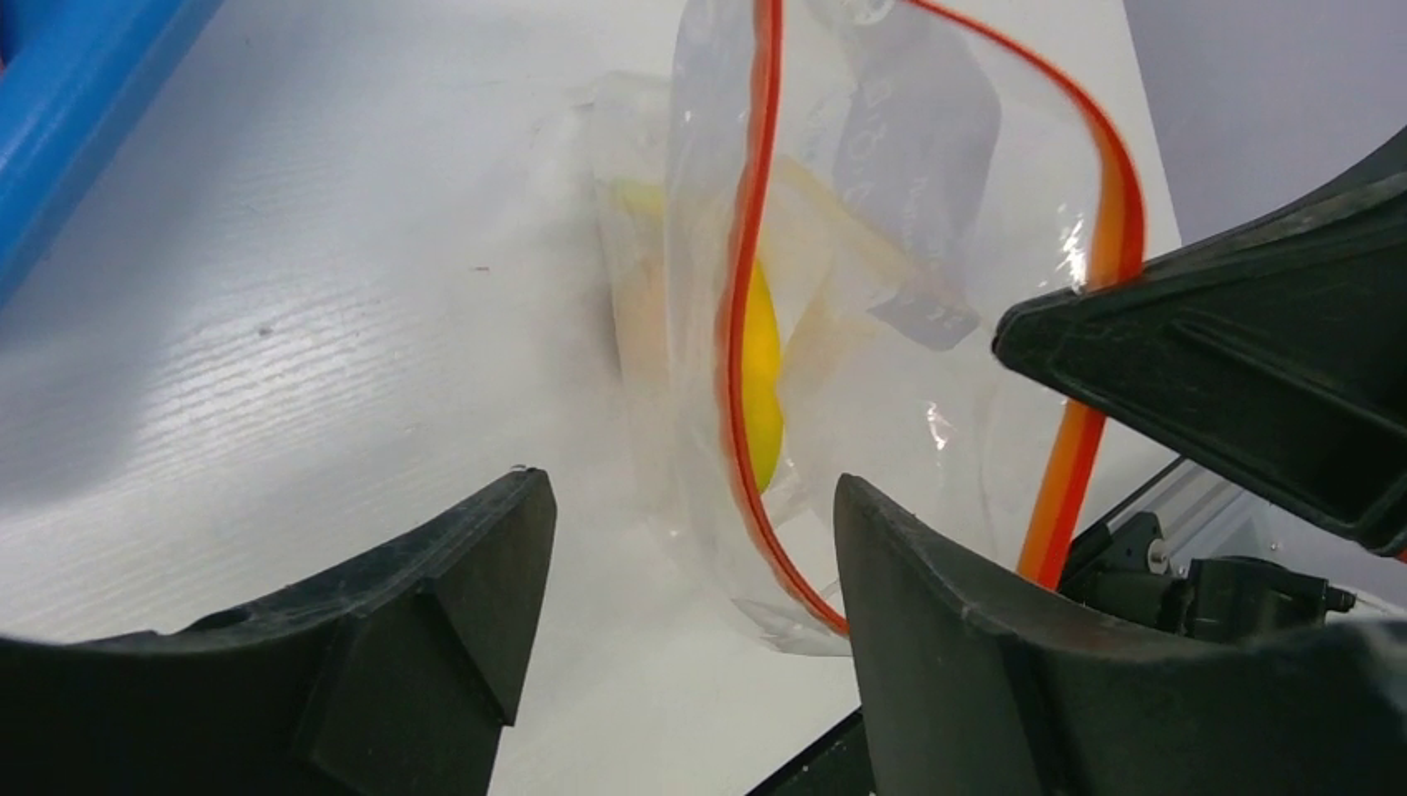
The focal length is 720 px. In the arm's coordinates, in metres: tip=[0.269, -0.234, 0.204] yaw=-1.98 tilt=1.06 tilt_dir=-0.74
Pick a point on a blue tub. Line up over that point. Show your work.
Blue tub: at (90, 50)
Spot straight below the gripper: (483, 472)
Offset right in the image ≈ -0.118 m
Offset up in the image ≈ 0.098 m
Image right, in the arm's axes = (cos(yaw), sin(yaw)) = (cos(-1.98), sin(-1.98)) = (-0.398, -0.917)
Image up, in the arm's axes = (-sin(yaw), cos(yaw)) = (0.917, -0.398)
Move = offset right × image right + offset up × image up = -0.118 × (-0.398, -0.917) + 0.098 × (0.917, -0.398) = (0.137, 0.069) m
New position = tip + move = (0.269, -0.234) + (0.137, 0.069) = (0.406, -0.165) m
Length of the move = √(0.137² + 0.069²) = 0.153 m
Lined up before moving (within 0.02 m)? 0.153 ≥ 0.02, so no
